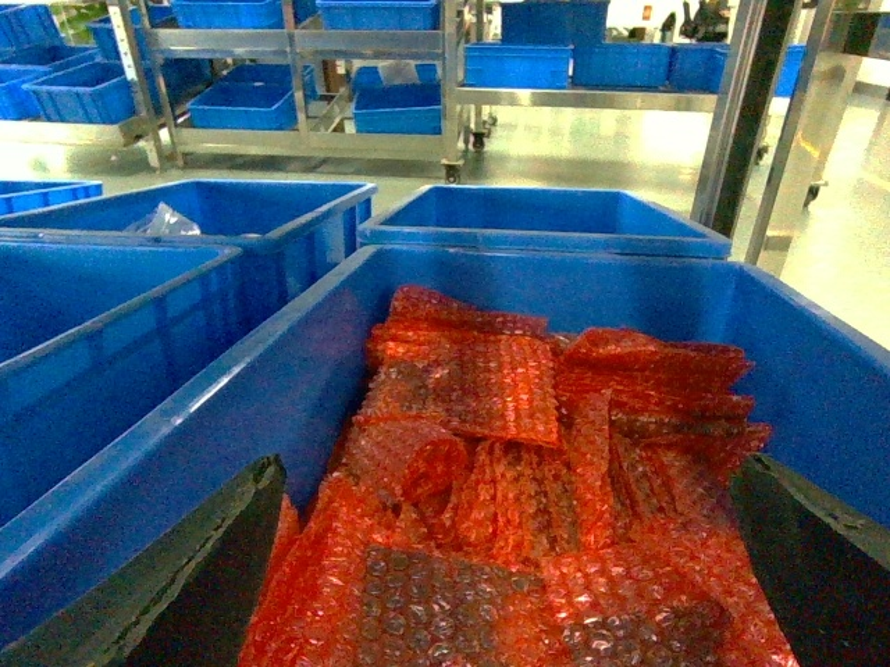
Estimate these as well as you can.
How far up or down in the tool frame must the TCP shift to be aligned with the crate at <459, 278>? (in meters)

down: 0.139m

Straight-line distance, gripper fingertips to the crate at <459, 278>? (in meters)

0.433m

